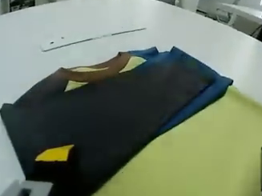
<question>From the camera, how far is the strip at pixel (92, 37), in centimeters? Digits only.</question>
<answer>37.2</answer>
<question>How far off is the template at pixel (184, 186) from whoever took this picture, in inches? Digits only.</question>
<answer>5.3</answer>
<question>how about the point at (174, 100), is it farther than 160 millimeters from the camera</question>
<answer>yes</answer>
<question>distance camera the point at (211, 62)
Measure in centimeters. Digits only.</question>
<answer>32.2</answer>
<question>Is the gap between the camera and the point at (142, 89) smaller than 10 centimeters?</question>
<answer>no</answer>
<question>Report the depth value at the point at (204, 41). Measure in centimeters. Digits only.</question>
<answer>41.3</answer>
